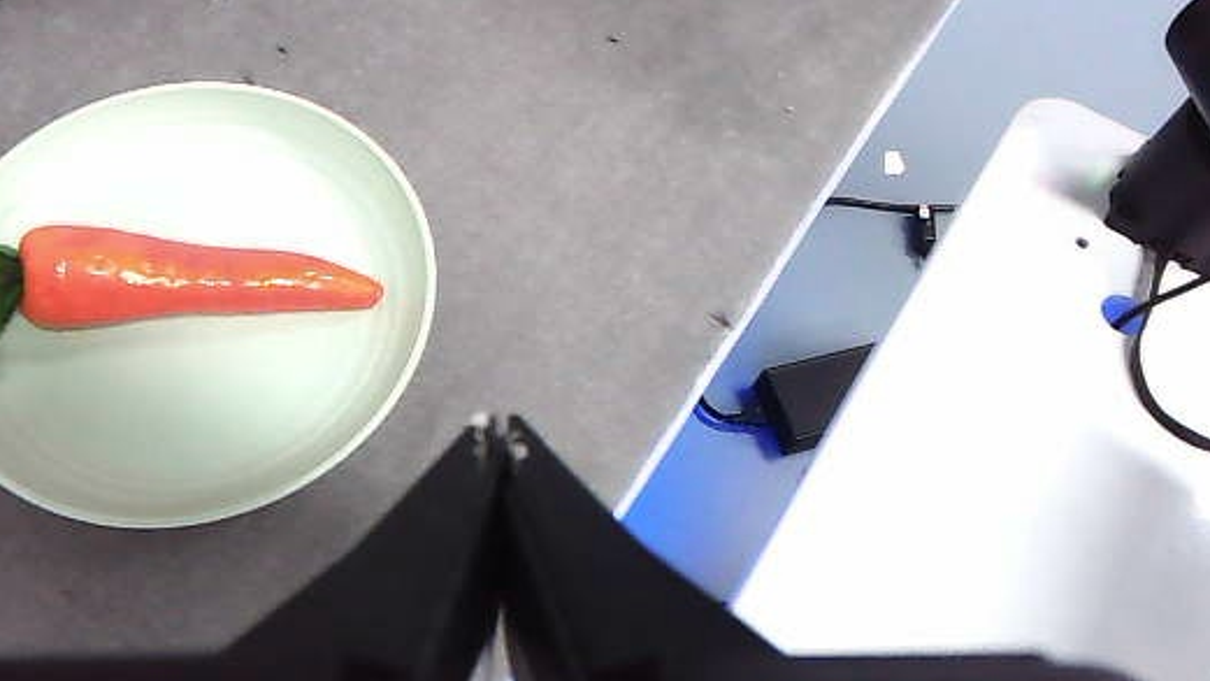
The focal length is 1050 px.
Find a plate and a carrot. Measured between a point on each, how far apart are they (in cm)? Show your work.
Plate: at (184, 421), depth ≈ 41.7 cm
Carrot: at (75, 277), depth ≈ 40.3 cm
Offset across the image ≈ 6.9 cm
Depth offset = 41.7 − 40.3 = 1.4 cm
Distance = √(offset across the image² + depth offset²) = √(6.9² + 1.4²) = 7.0 cm
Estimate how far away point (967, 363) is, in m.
0.437
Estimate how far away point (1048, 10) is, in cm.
152.6
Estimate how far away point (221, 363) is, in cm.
42.9
